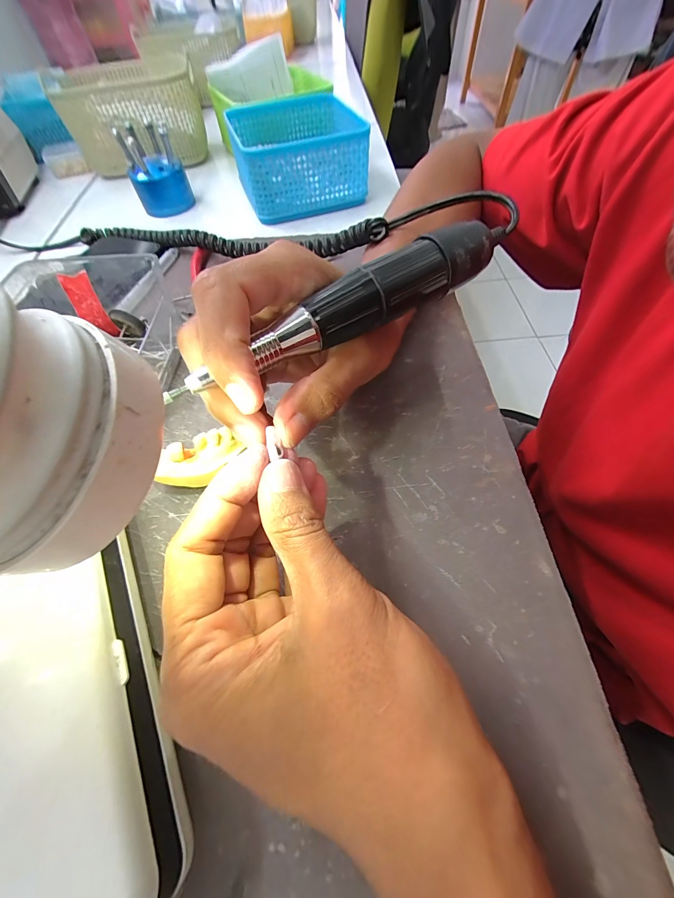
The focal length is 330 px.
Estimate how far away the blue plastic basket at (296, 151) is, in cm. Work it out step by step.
Edge pixels: (232, 151), (369, 151)
Real span ≈ 15.5 cm
Span in the image = 369 - 232 = 137 px
Distance = focal length × real span / span in the image = 330 × 15.5 / 137 = 37.3 cm
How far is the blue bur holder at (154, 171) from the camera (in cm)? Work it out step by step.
Edge pixels: (128, 123), (167, 217)
Real span ≈ 11.4 cm
Span in the image = √((167 - 128)² + (217 - 123)²) = 102 px
Distance = focal length × real span / span in the image = 330 × 11.4 / 102 = 36.9 cm
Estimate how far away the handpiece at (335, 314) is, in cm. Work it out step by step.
Edge pixels: (165, 402), (505, 228)
Real span ≈ 16.0 cm
Span in the image = √((505 - 165)² + (402 - 228)²) = 382 px
Distance = focal length × real span / span in the image = 330 × 16.0 / 382 = 13.8 cm
